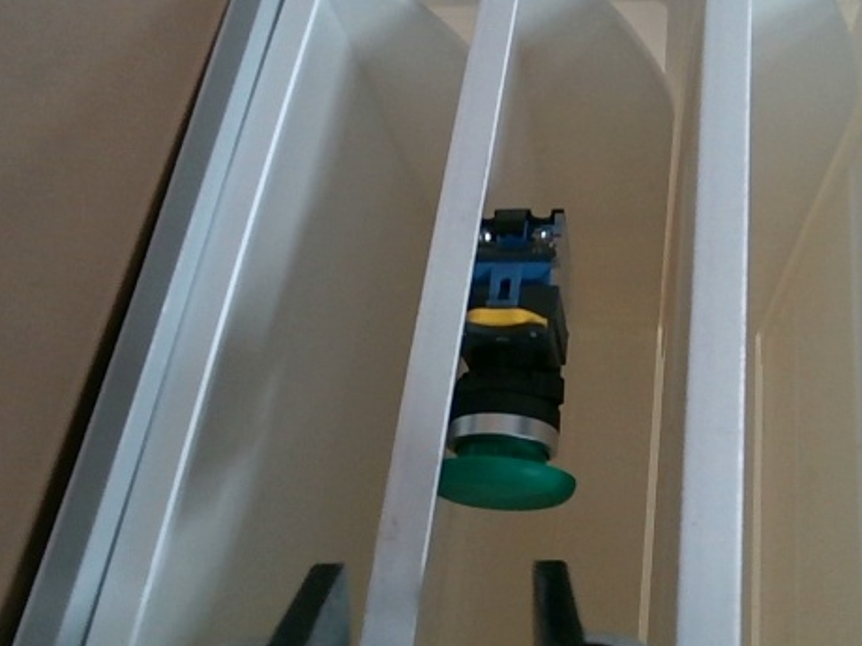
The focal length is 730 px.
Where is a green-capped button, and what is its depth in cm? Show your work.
Position in the image: (510, 377)
Edge pixels: (506, 210), (506, 510)
Span in the image = 510 − 210 = 300 px
Real span ≈ 7.9 cm
Distance = focal length × real span / span in the image = 730 × 7.9 / 300 = 19.2 cm
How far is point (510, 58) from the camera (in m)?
0.215
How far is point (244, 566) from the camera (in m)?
0.225
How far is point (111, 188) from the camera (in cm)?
19.0
